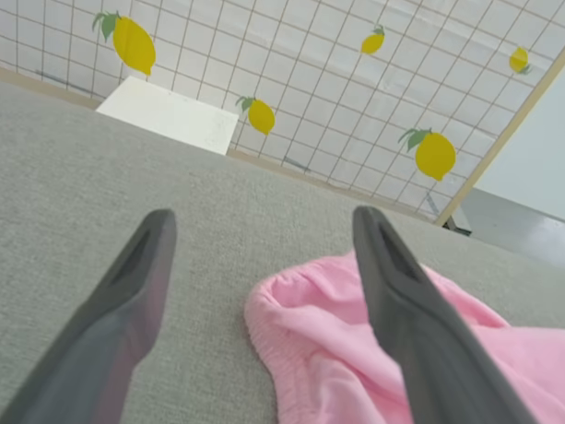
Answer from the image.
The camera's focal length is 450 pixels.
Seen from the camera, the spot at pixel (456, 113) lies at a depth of 81 cm.
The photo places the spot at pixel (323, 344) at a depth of 20 cm.
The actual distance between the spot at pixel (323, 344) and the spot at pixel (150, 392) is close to 7 cm.
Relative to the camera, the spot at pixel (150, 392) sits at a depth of 19 cm.
